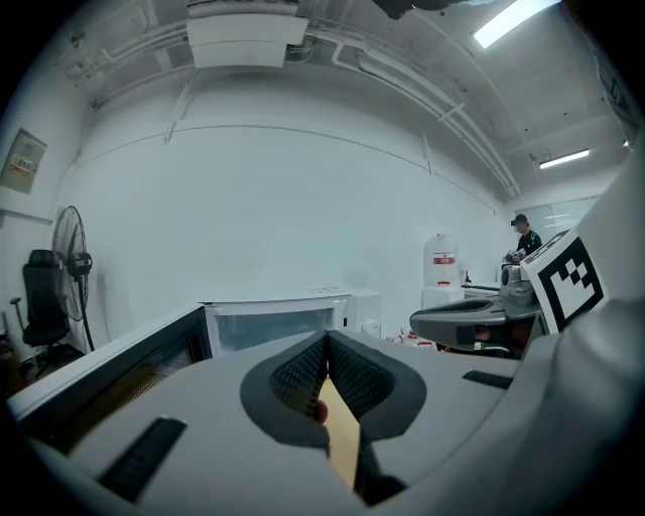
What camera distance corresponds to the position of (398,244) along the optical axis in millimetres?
1209

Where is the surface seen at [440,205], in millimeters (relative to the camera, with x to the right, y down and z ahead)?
(1355, -587, 1444)

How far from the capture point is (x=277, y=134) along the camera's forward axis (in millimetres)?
935

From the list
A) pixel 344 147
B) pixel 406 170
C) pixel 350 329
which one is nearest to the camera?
pixel 350 329

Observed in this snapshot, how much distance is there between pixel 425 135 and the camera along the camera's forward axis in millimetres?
1486

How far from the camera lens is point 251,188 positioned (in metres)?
0.877

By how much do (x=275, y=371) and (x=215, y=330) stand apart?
0.309 meters

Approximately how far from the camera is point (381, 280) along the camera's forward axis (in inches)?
44.85

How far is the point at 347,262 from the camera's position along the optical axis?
1.055 m

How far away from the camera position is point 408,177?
1.302 metres

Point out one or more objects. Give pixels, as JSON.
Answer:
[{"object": "person", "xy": [522, 237]}]

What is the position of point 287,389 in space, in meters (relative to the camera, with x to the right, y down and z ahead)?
(-0.018, 0.069, 0.063)

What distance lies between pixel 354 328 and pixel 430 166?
2.052 meters

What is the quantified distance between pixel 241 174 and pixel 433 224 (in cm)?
178.9

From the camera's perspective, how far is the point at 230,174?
0.834 m

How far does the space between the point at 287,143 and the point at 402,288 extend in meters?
1.480

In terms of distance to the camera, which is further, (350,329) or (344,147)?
(344,147)

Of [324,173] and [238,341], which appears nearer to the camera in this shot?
[238,341]
